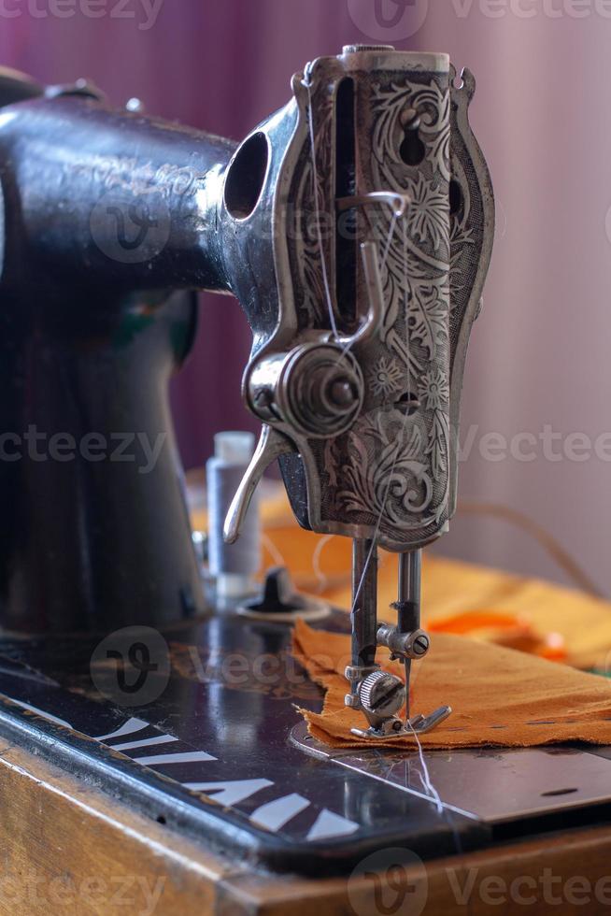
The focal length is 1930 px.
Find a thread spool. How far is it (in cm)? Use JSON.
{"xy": [219, 503], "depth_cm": 60.1}
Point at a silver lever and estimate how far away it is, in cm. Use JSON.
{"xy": [253, 478], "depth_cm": 41.0}
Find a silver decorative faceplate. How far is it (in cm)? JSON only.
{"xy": [417, 276], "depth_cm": 41.2}
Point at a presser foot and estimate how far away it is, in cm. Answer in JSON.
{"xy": [404, 726], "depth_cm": 42.7}
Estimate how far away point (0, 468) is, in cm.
53.7
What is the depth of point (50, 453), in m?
0.533
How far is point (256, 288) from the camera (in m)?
0.427
